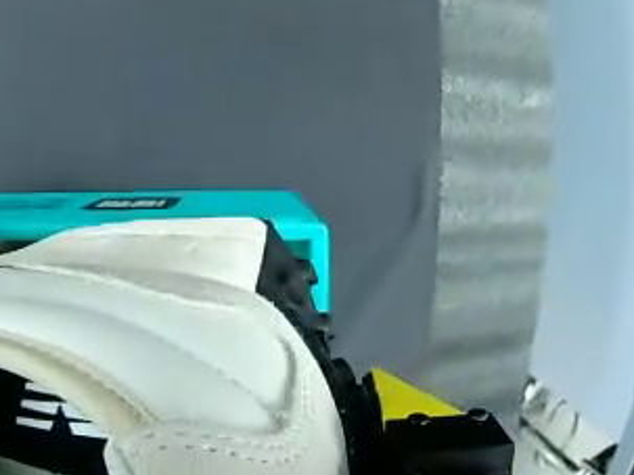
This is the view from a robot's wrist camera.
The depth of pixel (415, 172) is 35.0 cm.
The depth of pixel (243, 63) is 31.1 cm.
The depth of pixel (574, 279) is 72.9 cm.
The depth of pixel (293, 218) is 20.8 cm.
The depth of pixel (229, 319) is 8.0 cm.
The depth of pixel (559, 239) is 76.8 cm.
